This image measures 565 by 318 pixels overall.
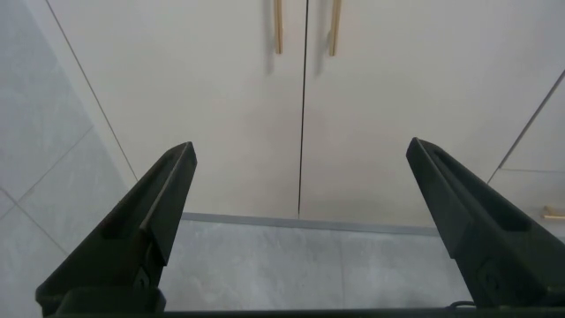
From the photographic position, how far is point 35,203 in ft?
1.471

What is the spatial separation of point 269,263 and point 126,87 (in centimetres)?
51.1

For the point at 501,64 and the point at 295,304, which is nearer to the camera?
the point at 501,64

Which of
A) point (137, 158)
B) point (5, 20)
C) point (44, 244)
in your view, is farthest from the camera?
point (137, 158)

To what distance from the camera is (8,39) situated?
1.282 ft

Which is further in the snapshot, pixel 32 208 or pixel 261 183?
pixel 261 183

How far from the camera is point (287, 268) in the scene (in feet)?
2.353

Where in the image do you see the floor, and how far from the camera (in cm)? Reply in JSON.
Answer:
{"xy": [335, 265], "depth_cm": 72.0}

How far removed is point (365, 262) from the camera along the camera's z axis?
722 millimetres

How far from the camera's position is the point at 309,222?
773 millimetres

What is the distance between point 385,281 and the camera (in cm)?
69.2

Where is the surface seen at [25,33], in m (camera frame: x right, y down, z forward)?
(-0.374, -0.189, 0.411)

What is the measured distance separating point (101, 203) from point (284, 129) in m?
0.402

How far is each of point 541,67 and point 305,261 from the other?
1.946 ft

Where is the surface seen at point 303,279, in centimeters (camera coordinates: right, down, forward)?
(5.3, 28.6, 70.0)

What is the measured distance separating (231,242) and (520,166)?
0.658 meters

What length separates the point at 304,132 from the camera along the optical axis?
518mm

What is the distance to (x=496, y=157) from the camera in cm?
51.8
